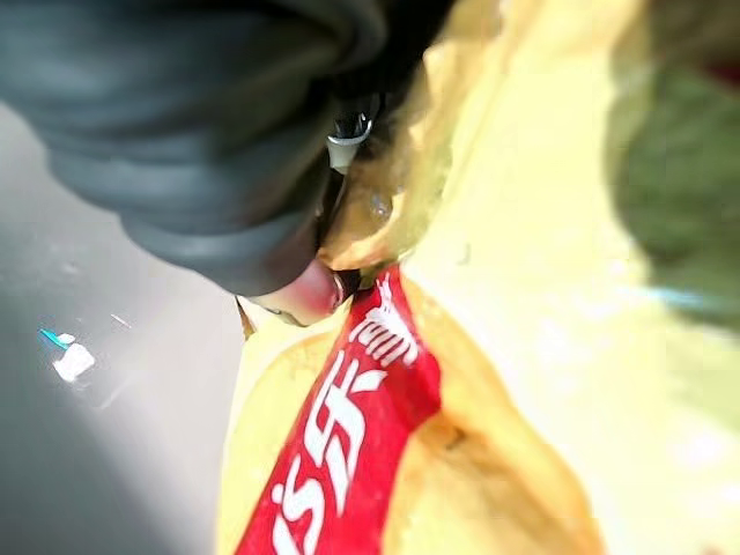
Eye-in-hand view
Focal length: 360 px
- Is the point at column 572, row 117 more remote from the camera than the point at column 251, row 146?
- yes
- Along the viewing direction, how far away is the point at column 687, row 420? Answer in m. Reply in plain English.
- The camera depth at the point at column 687, row 420 is 0.070 metres.
- What's the 3D distance the point at column 687, row 420 to the point at column 694, row 156? Answer in m. Reply in plain English.
- distance from the point at column 687, row 420 to the point at column 694, row 156 is roughly 0.056 metres
- What's the depth to the point at column 503, row 530? Answer in m. Reply in plain English.
- The range from the camera to the point at column 503, row 530 is 0.073 metres.
- Would you say the point at column 239, row 128 sits under 0.14 metres away from the camera?
- yes
- What's the depth of the point at column 205, row 163 in this frame? Answer in m. Reply in plain English.
- The point at column 205, row 163 lies at roughly 0.064 metres from the camera.
